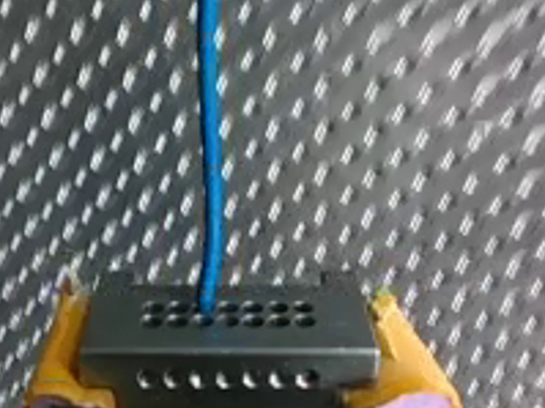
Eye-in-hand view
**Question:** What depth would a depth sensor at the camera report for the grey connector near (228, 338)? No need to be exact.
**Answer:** ~12 cm

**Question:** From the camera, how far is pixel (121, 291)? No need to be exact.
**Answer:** ~13 cm

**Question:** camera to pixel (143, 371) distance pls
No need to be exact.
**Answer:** ~11 cm

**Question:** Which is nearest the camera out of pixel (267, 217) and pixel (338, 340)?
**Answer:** pixel (338, 340)

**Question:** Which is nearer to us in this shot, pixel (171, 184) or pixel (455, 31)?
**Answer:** pixel (455, 31)

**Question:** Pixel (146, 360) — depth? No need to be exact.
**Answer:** ~11 cm

